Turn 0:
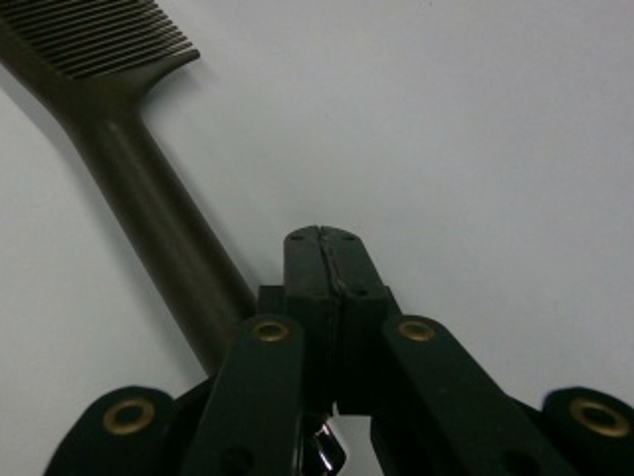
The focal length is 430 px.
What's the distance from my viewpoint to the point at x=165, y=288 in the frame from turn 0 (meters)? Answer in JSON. {"result_m": 0.089}
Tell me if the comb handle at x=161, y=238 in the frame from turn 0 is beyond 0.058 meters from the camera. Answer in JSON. {"result": true}
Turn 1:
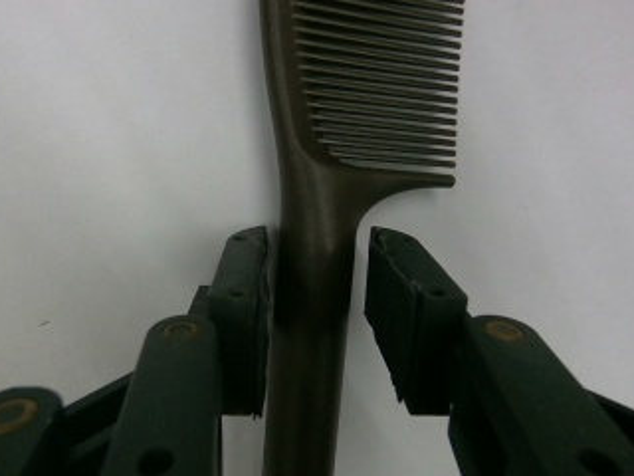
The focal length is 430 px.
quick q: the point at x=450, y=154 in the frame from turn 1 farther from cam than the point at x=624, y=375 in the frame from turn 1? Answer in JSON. {"result": false}
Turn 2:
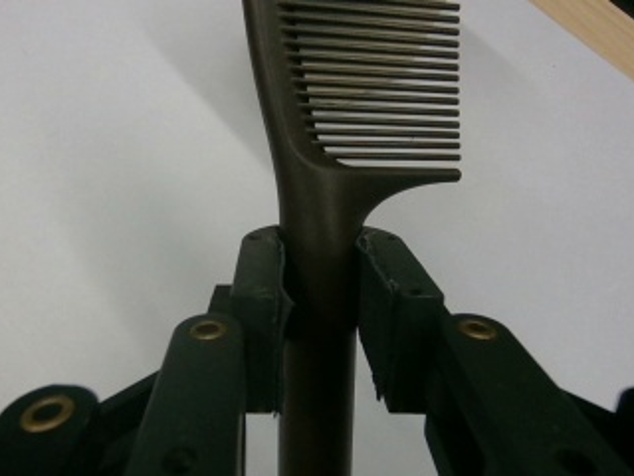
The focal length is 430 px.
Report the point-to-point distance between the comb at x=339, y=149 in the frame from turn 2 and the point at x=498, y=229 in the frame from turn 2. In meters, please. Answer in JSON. {"result_m": 0.182}
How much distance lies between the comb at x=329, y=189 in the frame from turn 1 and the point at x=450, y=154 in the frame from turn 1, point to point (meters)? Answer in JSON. {"result_m": 0.036}
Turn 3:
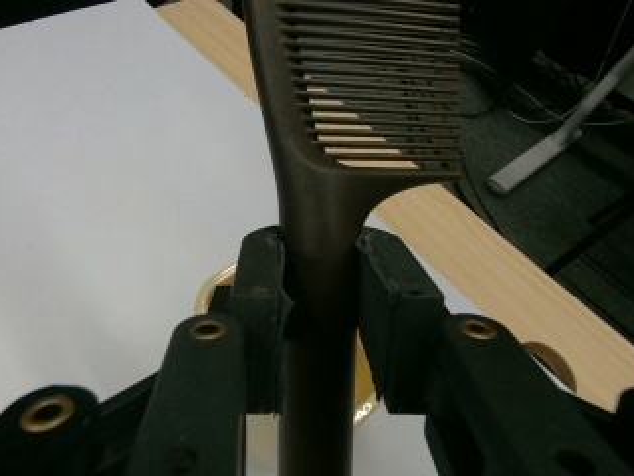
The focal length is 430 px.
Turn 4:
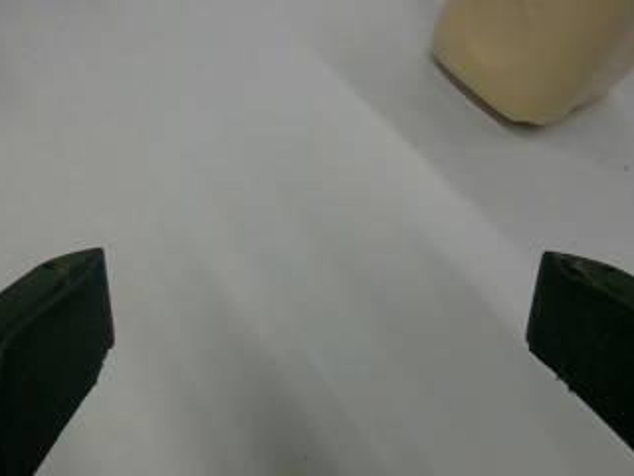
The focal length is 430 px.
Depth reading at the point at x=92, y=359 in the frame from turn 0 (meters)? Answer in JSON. {"result_m": 0.101}
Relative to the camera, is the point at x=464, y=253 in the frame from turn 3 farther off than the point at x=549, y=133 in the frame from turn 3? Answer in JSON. {"result": false}
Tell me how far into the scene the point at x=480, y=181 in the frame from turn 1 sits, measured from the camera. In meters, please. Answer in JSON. {"result_m": 0.120}
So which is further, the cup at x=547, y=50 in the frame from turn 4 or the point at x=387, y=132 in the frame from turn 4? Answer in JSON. {"result": "point at x=387, y=132 in the frame from turn 4"}
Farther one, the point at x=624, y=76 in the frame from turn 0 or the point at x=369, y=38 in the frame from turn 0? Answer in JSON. {"result": "point at x=624, y=76 in the frame from turn 0"}
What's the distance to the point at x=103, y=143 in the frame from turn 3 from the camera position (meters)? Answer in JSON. {"result_m": 0.345}
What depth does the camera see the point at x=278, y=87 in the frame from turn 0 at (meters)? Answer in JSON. {"result_m": 0.139}
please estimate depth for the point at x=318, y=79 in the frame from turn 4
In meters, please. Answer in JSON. {"result_m": 0.233}
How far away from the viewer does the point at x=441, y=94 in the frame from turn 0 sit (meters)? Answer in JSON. {"result_m": 0.155}
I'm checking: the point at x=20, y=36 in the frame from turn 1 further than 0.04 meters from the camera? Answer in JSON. {"result": true}
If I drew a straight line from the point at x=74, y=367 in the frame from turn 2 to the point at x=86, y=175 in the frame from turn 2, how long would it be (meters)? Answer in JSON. {"result_m": 0.094}
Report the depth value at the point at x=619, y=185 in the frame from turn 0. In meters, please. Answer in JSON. {"result_m": 0.161}
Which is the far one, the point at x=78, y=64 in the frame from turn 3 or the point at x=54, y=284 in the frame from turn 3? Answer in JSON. {"result": "point at x=78, y=64 in the frame from turn 3"}
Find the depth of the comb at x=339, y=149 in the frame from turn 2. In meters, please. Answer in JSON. {"result_m": 0.084}
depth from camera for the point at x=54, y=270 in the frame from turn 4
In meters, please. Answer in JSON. {"result_m": 0.074}
